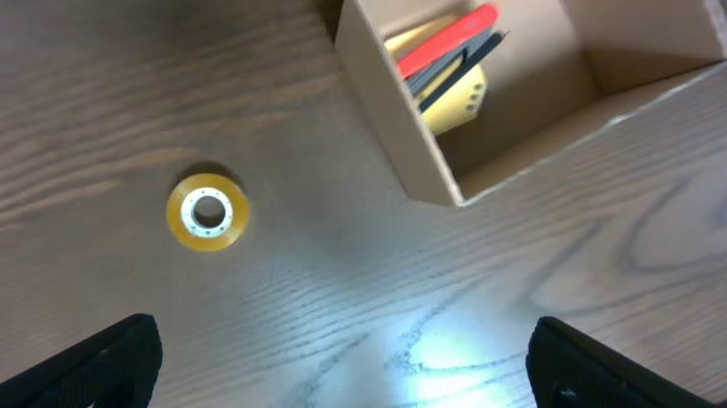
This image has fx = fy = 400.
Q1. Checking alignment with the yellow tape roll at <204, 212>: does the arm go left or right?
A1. left

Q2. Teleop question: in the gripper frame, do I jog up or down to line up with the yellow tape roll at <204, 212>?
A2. down

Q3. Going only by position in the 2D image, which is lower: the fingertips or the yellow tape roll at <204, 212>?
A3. the fingertips

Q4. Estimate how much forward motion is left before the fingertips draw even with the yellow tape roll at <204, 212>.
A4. 193 millimetres

